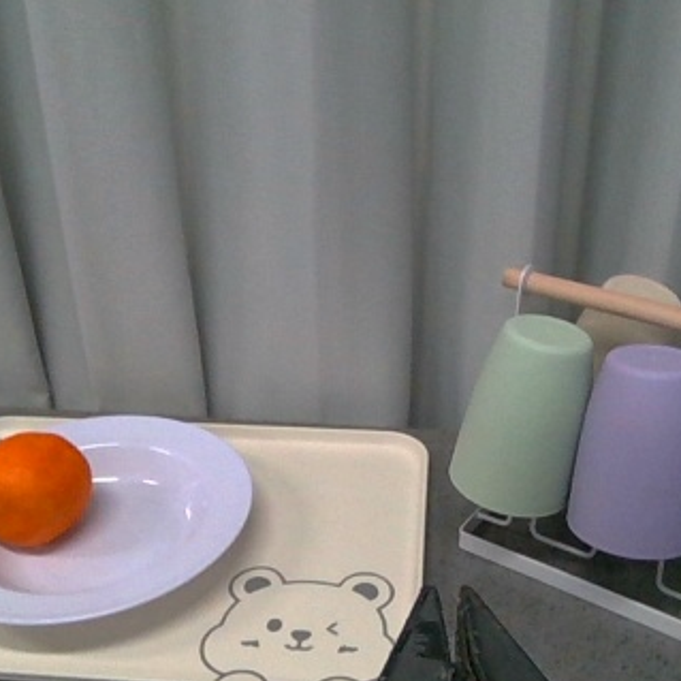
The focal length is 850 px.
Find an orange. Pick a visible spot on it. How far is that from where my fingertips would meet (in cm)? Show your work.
Where the fingertips would meet: at (422, 607), depth ≈ 10.0 cm
Orange: at (35, 481), depth ≈ 54.8 cm
Forward = object depth − fingertip depth = 54.8 − 10.0 = 44.8 cm
Right of the fingertips ≈ -21.5 cm
Down from the fingertips ≈ 2.0 cm
Straight-line distance = √(forward² + right² + down²) = √(44.8² + (-21.5)² + 2.0²) = 49.7 cm
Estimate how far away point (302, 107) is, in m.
0.585
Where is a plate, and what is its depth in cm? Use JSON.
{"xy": [171, 485], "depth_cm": 62.9}
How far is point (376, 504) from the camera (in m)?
0.626
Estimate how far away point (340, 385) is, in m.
0.703
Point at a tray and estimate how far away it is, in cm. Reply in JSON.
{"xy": [327, 553], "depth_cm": 57.6}
